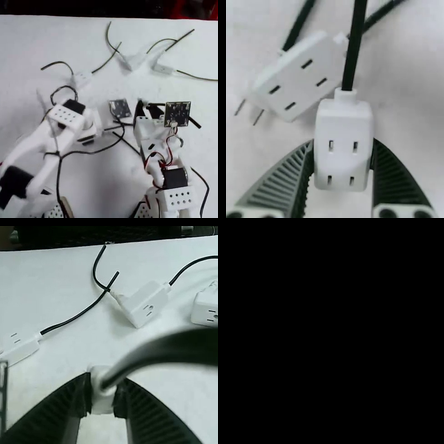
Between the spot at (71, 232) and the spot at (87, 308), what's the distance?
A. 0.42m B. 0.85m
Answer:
A
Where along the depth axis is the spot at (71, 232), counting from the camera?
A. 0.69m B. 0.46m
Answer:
A
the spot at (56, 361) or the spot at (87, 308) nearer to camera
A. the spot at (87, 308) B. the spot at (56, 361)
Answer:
B
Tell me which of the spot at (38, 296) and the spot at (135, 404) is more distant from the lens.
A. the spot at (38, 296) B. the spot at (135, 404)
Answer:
A
